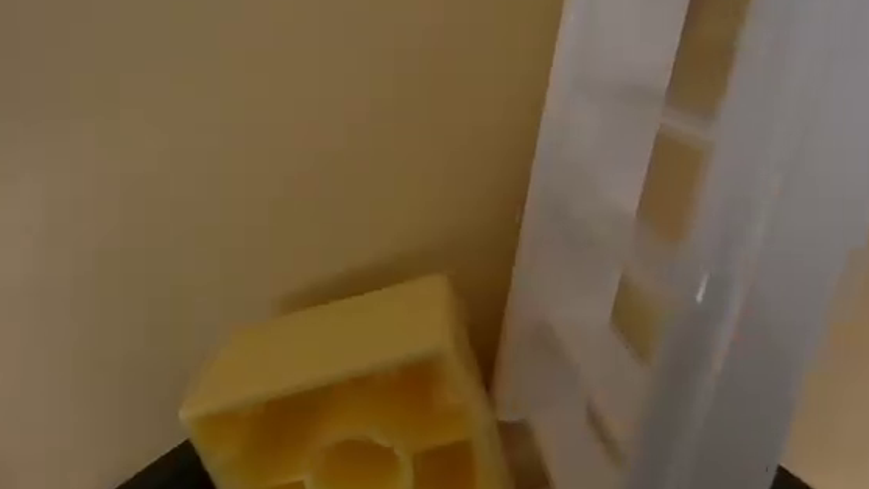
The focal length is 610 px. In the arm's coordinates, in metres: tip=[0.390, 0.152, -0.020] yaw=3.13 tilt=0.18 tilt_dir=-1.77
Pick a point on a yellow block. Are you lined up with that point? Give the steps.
Yellow block: at (363, 471)
Where the gripper would land: (460, 449)
Offset right in the image ≈ -0.012 m
Offset up in the image ≈ 0.013 m (as if seen from straight overhead; perspective puts the point's pixel below the landing spot)
Image right, in the arm's axes = (cos(yaw), sin(yaw)) = (cos(3.13), sin(3.13)) = (-1.000, 0.012)
Image up, in the arm's axes = (-sin(yaw), cos(yaw)) = (-0.012, -1.000)
Move = offset right × image right + offset up × image up = -0.012 × (-1.000, 0.012) + 0.013 × (-0.012, -1.000) = (0.012, -0.013) m
Goal = tip + move = (0.390, 0.152) + (0.012, -0.013) = (0.402, 0.139) m
Length of the move = √(0.012² + (-0.013)²) = 0.018 m
Lined up (within 0.02 m)? 0.018 < 0.02, so yes
